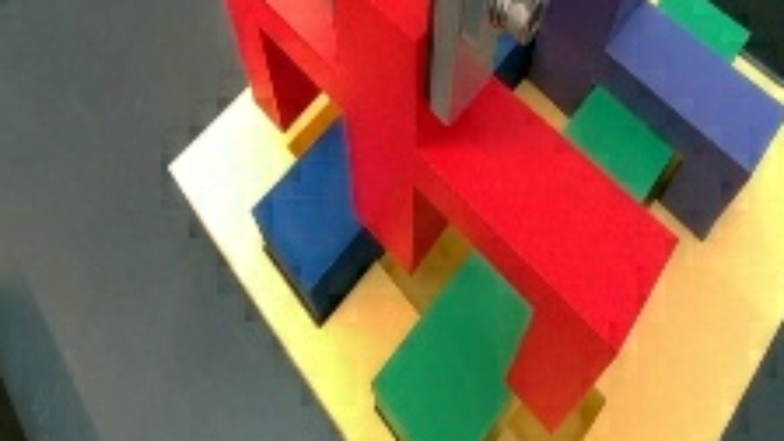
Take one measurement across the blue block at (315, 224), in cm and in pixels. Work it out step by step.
True size ≈ 3.5 cm
Opposite edges: (265, 240), (352, 214)
Size in the image = √((352 - 265)² + (240 - 214)²) = 91 px
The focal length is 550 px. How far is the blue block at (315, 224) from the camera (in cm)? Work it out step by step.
Depth = focal length × true size / size in the image = 550 × 3.5 / 91 = 21.2 cm
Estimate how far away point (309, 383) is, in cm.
22.1
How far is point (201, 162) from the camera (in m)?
0.264
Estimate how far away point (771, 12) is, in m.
0.313
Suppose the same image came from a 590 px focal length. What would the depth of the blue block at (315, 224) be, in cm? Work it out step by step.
Depth = focal length × true size / size in the image = 590 × 3.5 / 91 = 22.7 cm
